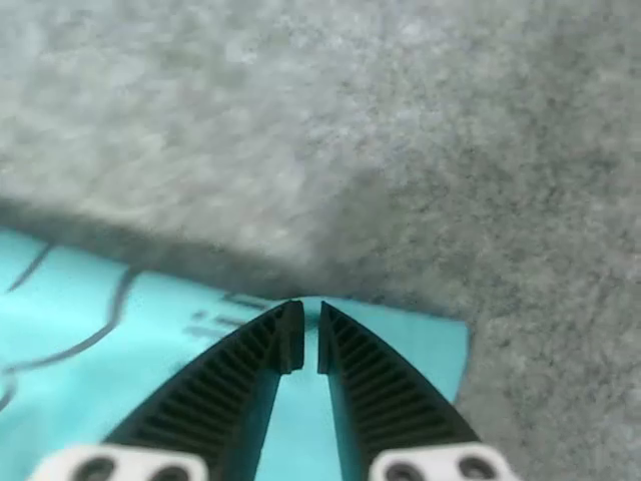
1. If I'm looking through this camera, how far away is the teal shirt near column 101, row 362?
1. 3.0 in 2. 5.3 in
2
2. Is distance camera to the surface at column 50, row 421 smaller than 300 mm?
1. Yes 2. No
1
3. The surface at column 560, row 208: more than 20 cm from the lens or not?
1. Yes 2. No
2
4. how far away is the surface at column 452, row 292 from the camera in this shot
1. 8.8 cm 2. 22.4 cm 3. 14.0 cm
3
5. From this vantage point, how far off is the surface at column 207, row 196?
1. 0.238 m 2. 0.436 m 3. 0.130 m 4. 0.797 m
3
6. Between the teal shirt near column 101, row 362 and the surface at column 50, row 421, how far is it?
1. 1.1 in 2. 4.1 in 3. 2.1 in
1
